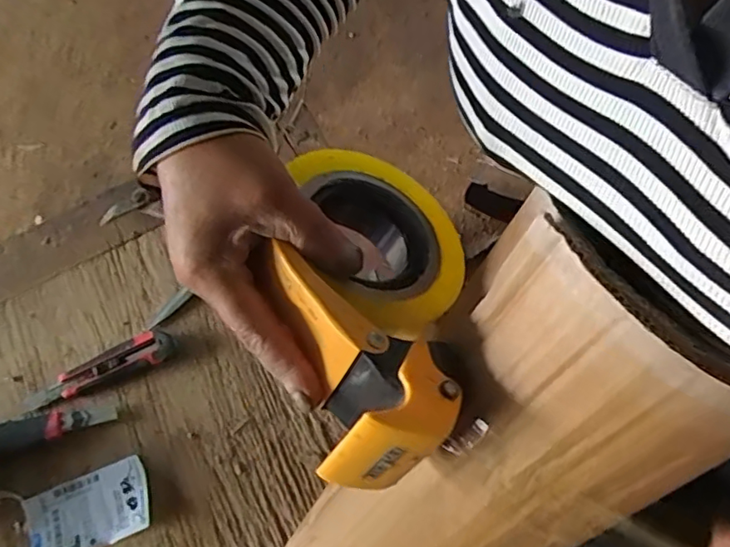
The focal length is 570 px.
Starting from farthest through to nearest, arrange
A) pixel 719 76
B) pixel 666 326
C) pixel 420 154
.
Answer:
1. pixel 420 154
2. pixel 666 326
3. pixel 719 76

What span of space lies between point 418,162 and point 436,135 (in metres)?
0.090

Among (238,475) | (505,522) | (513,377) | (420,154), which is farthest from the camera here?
(420,154)

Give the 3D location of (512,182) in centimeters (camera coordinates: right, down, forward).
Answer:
(35.2, -21.7, 136.8)

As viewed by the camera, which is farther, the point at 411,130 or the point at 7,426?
the point at 411,130

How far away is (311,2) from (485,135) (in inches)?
5.80

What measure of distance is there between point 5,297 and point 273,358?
56.0 cm

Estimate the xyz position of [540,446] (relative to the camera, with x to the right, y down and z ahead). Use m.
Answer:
(0.073, 0.073, 0.241)

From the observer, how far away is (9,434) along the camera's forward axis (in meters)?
0.612

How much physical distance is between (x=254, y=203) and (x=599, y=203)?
0.473ft

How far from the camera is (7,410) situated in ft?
2.054

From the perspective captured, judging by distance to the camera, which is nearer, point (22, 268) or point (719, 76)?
point (719, 76)

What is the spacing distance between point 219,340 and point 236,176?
42.3cm

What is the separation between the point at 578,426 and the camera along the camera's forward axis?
0.226 meters

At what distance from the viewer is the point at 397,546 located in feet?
1.052

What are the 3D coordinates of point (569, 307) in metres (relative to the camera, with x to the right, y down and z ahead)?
(0.077, 0.013, 0.215)

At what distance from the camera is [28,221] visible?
4.863 feet

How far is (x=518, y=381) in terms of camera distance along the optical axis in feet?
0.785

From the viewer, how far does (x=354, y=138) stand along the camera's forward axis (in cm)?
147.4

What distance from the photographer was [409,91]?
1.578 metres

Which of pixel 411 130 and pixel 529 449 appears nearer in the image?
pixel 529 449

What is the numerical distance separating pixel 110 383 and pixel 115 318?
75 mm

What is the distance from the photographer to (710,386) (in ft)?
0.639
